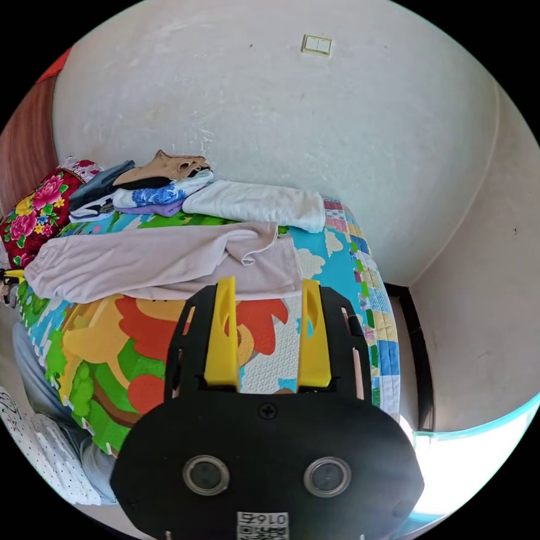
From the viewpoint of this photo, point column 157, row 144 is 32 in away.
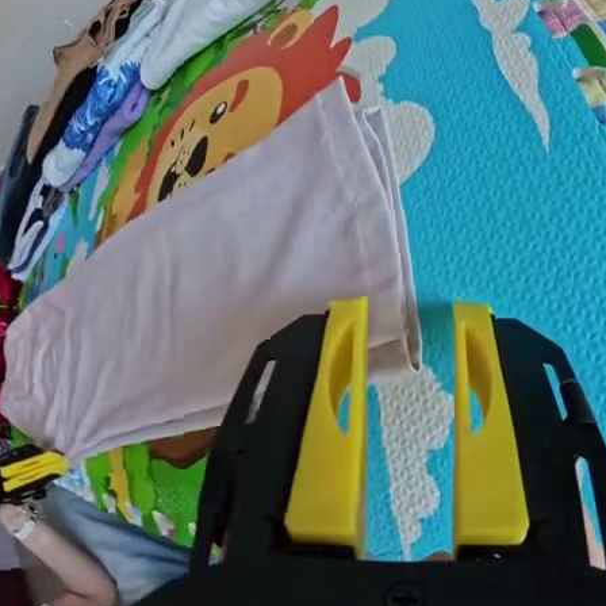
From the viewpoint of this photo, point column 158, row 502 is 19 in away.
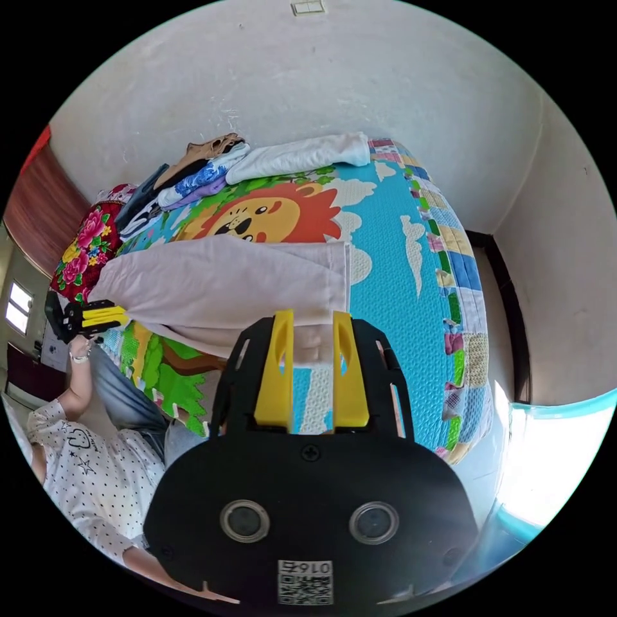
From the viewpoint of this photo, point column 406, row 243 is 13 in away.
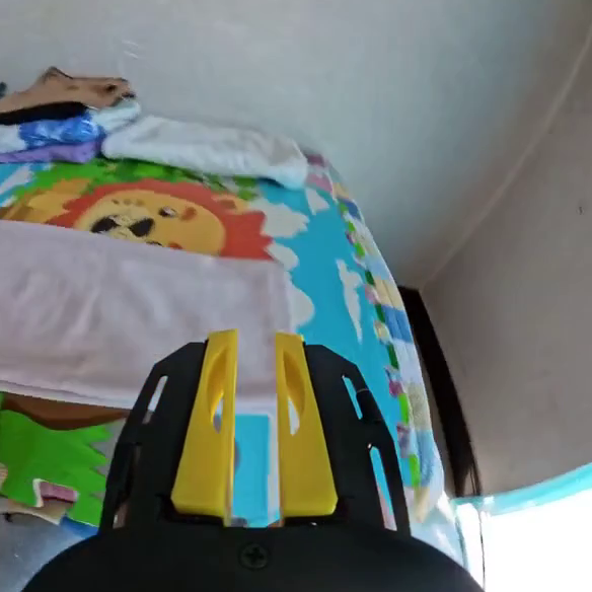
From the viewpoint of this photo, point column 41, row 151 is 23 in away.
